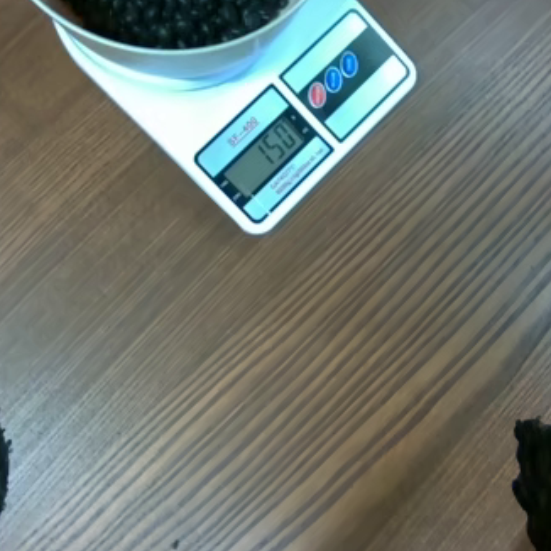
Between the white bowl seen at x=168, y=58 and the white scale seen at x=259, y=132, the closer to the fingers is the white bowl.
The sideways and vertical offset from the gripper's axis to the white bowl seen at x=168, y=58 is 1.9 inches to the left and 1.7 inches up.
